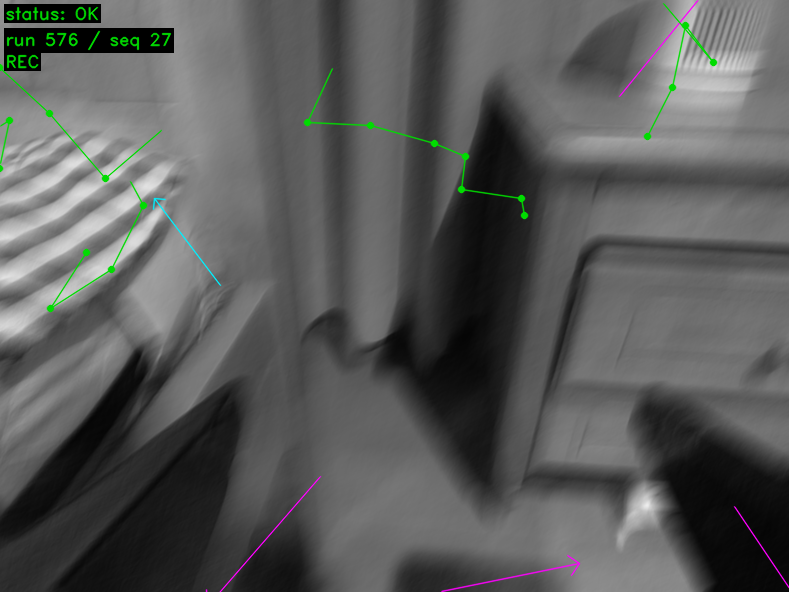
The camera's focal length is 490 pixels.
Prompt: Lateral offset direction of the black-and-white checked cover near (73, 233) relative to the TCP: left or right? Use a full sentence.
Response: In this image, the black-and-white checked cover near (73, 233) sits on the gripper's left.

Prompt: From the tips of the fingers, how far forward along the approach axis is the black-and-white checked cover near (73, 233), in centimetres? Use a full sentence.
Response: In the gripper's forward direction, the gap from the tips to the black-and-white checked cover near (73, 233) measures 14.6 cm.

